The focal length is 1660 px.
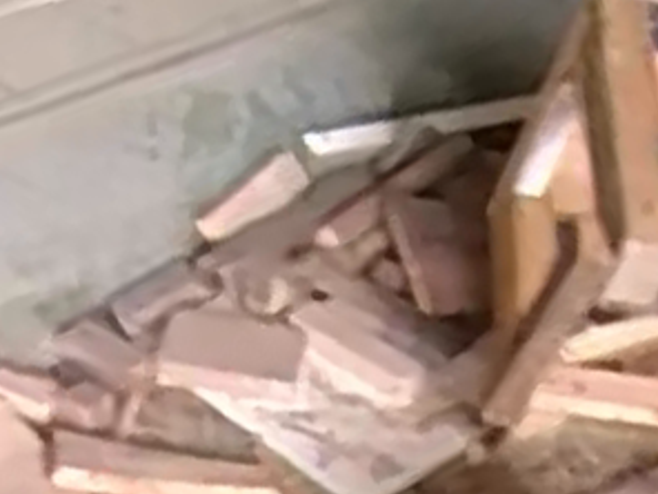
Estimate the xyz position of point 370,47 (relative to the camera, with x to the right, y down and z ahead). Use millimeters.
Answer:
(33, -163, 1369)

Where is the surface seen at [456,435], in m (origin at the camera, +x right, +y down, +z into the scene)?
(0.085, 0.125, 1.111)

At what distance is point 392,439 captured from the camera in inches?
43.66

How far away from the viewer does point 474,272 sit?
4.059 feet

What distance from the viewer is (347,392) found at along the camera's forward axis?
44.69 inches

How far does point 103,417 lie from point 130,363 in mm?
62

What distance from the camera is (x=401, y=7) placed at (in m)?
1.411

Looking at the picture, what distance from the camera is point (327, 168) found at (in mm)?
1286

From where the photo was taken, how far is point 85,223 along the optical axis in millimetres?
1148

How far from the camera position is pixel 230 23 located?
51.08 inches

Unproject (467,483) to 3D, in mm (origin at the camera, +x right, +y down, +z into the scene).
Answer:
(89, 153, 1078)

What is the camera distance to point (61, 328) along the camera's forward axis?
1.128 m

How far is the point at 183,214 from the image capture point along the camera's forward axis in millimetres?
1212
